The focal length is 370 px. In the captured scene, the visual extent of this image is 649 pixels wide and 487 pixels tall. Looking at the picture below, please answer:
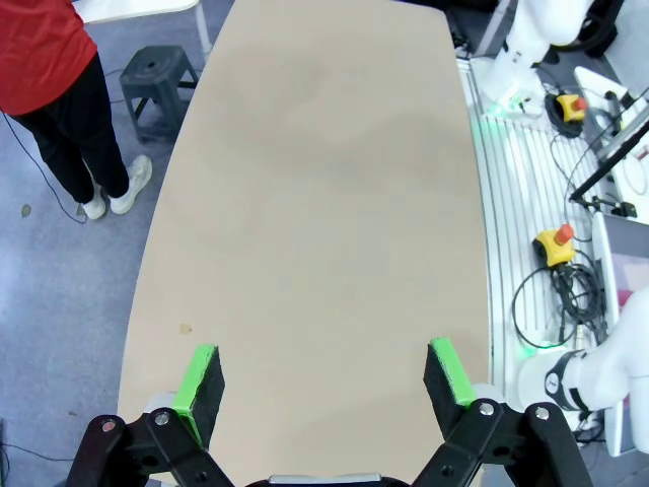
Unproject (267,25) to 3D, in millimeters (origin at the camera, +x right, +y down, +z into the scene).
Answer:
(-141, -570, 811)

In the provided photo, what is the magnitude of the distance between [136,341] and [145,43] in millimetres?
2299

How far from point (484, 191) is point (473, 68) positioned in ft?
1.451

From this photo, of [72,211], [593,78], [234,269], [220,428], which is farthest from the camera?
[72,211]

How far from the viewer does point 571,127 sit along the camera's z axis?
917 millimetres

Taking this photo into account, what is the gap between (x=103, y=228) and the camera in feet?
5.043

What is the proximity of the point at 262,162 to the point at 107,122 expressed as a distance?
0.849 meters

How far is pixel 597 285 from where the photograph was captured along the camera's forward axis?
731mm

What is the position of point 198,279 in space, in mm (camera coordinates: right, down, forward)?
(-203, 48, 578)

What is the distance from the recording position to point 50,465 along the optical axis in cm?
113.2

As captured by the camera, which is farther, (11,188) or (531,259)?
(11,188)

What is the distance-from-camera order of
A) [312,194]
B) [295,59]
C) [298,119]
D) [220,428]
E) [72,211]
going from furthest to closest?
[72,211] > [295,59] > [298,119] > [312,194] > [220,428]

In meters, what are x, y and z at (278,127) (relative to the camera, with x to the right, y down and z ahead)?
(-0.087, -0.240, 0.691)

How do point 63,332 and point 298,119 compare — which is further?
point 63,332

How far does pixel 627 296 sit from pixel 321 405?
79.3 cm

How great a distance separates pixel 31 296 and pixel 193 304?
1.479m

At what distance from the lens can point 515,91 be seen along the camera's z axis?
859 mm

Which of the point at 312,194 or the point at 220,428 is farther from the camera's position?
the point at 312,194

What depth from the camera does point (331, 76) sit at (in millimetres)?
748

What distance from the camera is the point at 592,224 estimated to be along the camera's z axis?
77.7 cm

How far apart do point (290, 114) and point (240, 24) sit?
1.175 ft

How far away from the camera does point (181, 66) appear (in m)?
1.406

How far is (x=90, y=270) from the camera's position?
57.60 inches
